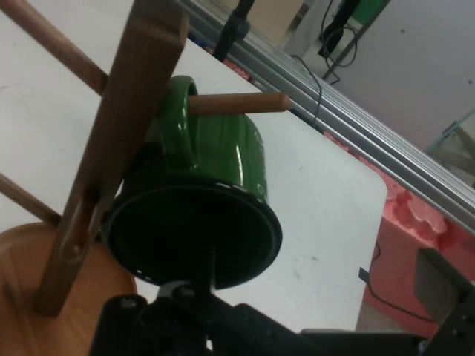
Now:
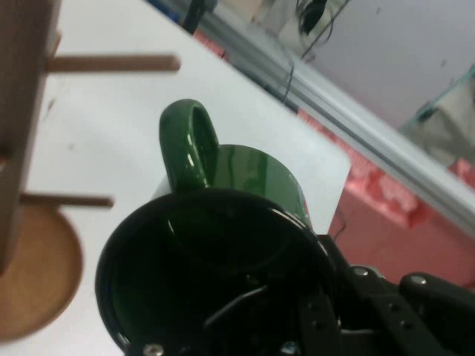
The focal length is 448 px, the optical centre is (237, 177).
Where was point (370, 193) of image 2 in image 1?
[398, 216]
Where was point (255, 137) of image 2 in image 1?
[292, 164]
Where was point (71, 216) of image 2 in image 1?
hidden
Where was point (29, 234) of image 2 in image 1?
[81, 272]
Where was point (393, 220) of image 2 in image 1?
[423, 244]
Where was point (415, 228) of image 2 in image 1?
[445, 251]
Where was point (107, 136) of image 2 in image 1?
hidden
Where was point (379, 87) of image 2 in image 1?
[404, 109]
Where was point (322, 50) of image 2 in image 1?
[346, 73]
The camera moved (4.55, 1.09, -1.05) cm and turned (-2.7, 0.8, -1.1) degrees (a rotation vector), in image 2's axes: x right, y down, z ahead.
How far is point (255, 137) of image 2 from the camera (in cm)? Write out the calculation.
In image 1: (292, 164)
Lens distortion: small
Without the rotation = (292, 164) rotated by (2.7, -0.8, 1.1) degrees = (286, 144)
Parallax in x = 286 - 255 = 31 px
Pixels from centre = 286 - 237 = 49 px
Depth = (focal length · move right - pixels from centre · move ahead) / parallax = (448 · 4.55 - 49 · (-1.05)) / 31 = (2038.4 - (-51.45)) / 31 = 2089.85 / 31 = 67.4 cm
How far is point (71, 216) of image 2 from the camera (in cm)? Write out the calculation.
In image 1: hidden, so can't triangulate
Depth by eye ≈ 47.2 cm
